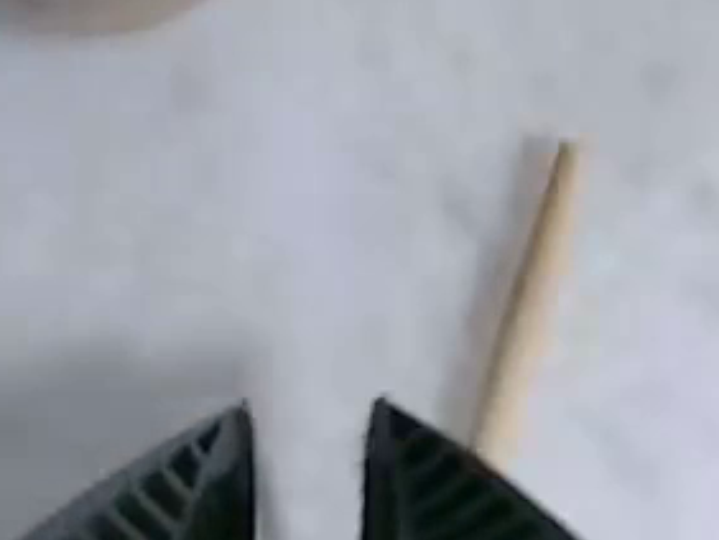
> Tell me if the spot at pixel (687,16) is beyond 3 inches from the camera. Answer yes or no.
yes
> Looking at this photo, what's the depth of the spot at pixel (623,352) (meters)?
I'd say 0.140 meters.
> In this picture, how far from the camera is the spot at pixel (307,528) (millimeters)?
Roughly 150 millimeters from the viewpoint.
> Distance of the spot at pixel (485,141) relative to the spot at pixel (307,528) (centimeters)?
5.7 centimeters or so.
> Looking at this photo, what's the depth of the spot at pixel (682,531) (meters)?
Roughly 0.155 meters.
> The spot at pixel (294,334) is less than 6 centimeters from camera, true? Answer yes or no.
no
